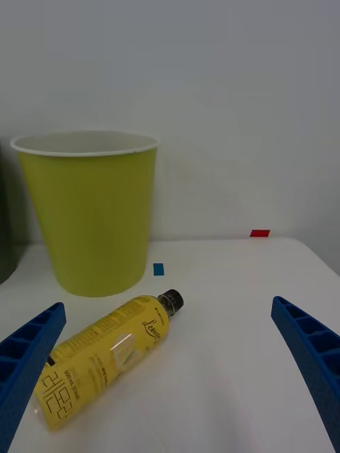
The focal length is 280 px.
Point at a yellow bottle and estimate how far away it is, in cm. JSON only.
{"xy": [77, 371], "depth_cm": 26.1}
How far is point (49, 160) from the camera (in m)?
0.313
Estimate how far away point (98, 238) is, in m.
0.382
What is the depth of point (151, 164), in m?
0.383
